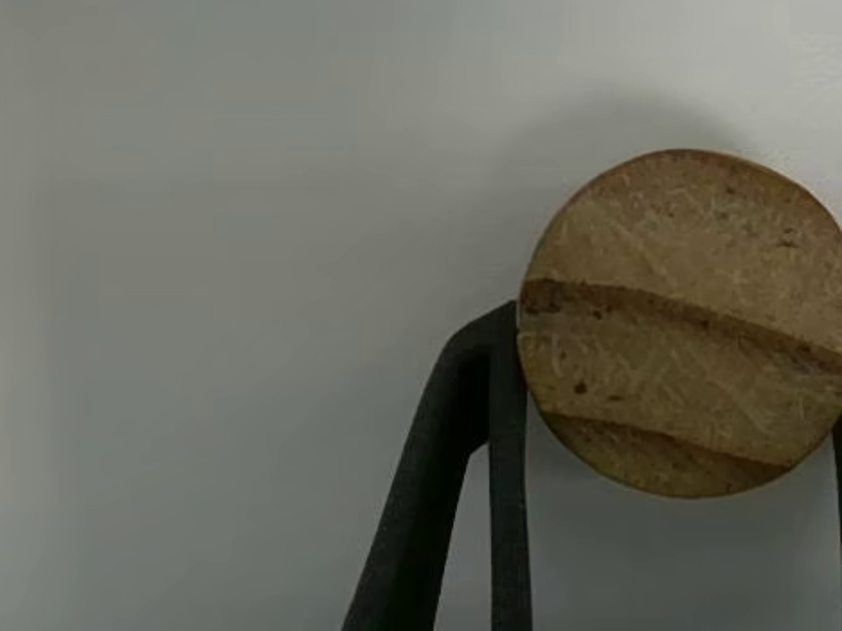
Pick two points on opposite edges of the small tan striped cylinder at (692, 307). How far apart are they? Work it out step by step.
Actual size ≈ 3.1 cm
Edge pixels: (692, 150), (692, 495)
Size in the image = 495 - 150 = 345 px
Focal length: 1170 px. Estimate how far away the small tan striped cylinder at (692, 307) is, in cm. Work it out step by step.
Distance = focal length * actual size / size in the image = 1170 * 3.1 / 345 = 10.5 cm
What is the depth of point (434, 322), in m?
0.132
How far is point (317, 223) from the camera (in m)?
0.132
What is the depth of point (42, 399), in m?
0.136
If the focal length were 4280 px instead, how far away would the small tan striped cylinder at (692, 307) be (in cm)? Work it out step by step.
Distance = focal length * actual size / size in the image = 4280 * 3.1 / 345 = 38.5 cm
